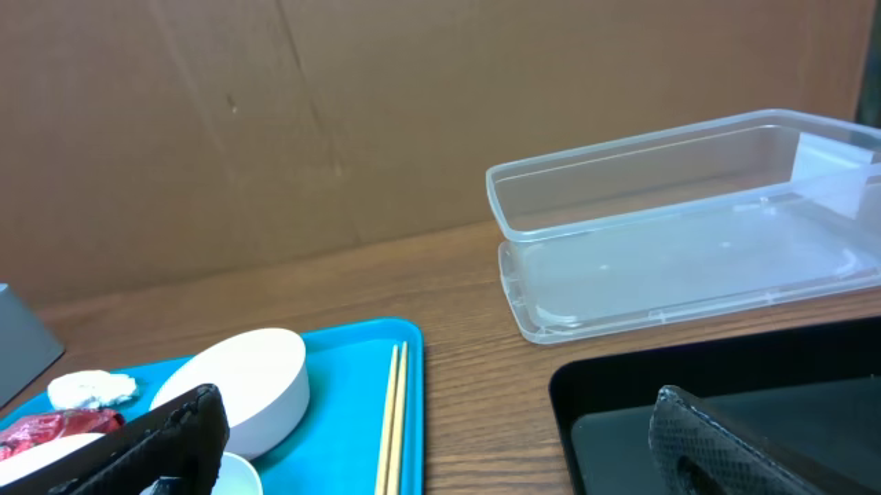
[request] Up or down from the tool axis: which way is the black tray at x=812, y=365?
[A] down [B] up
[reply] [A]
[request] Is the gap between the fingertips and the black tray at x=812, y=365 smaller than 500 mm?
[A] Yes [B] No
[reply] [A]
